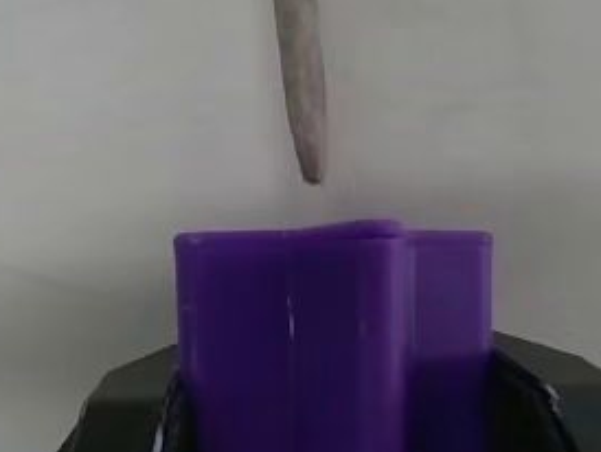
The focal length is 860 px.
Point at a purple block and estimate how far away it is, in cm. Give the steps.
Pixel: (334, 341)
Edges: (187, 382), (483, 382)
Size in pixels = 483 − 187 = 296 px
Actual size ≈ 3.0 cm
Distance from the camera = focal length × actual size / size in pixels = 860 × 3.0 / 296 = 8.7 cm
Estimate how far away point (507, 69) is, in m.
0.107
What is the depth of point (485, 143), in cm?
10.7
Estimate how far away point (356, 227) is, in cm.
8.0
